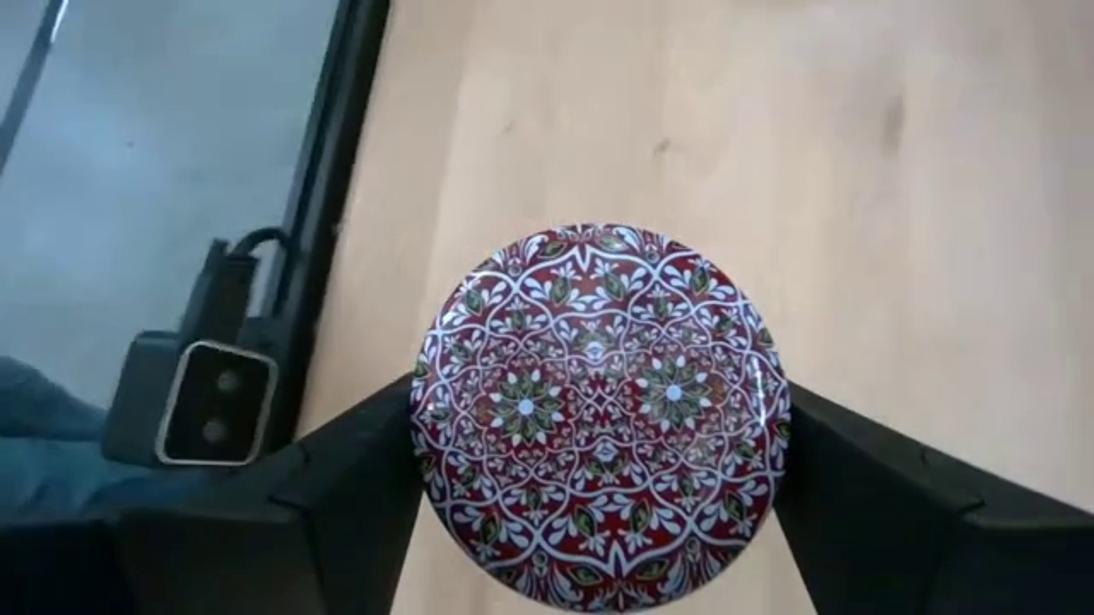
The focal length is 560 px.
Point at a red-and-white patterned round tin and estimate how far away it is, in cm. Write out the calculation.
Location: (602, 400)
Opposite edges: (412, 418), (788, 418)
Span in pixels = 788 - 412 = 376 px
True span ≈ 5.9 cm
Distance = focal length * true span / span in pixels = 560 * 5.9 / 376 = 8.8 cm
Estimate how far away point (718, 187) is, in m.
0.22
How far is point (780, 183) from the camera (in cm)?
21.8
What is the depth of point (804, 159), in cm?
21.8
